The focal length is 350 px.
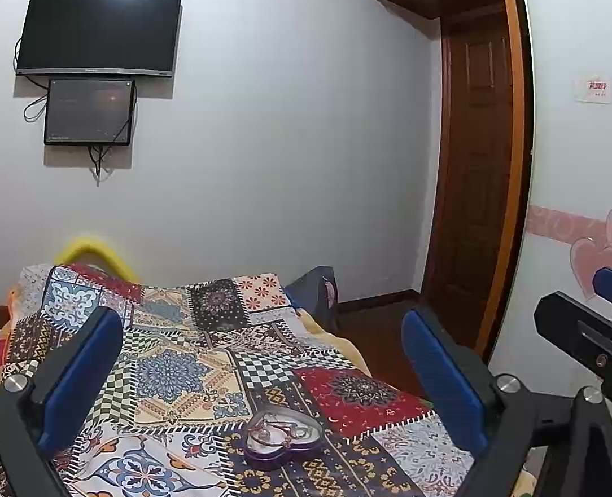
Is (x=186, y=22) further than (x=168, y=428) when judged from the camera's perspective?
Yes

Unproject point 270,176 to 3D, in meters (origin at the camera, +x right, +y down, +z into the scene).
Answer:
(-0.176, -0.356, 1.694)

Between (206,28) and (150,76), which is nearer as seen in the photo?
(150,76)

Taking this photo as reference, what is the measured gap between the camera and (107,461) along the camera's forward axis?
0.929 feet

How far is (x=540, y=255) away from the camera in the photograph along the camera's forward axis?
1049 millimetres

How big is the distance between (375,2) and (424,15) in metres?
0.438

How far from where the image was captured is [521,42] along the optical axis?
92.7 centimetres

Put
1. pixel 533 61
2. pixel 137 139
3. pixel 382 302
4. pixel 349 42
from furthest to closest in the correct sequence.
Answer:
pixel 382 302 > pixel 349 42 > pixel 137 139 > pixel 533 61

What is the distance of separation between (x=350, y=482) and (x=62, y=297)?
68.0 cm

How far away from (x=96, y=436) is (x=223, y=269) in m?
1.384

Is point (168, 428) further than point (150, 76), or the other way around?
point (150, 76)

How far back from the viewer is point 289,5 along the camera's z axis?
149.2 centimetres

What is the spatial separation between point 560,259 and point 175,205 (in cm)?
160.0

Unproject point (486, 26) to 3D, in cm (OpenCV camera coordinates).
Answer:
(117.9, -130.9, 160.8)

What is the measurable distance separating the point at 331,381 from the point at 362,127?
164.9 cm

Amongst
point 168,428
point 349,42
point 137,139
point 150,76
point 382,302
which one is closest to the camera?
point 168,428

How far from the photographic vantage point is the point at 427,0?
1.665 meters

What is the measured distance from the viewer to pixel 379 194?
2075 mm

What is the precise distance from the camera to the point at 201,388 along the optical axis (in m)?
0.491

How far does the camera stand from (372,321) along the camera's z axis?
2.144 metres

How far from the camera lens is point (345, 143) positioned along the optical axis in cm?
186.7

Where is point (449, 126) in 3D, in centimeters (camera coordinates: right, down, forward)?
(96.5, -76.8, 204.4)

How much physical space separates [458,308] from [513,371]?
3.131 feet
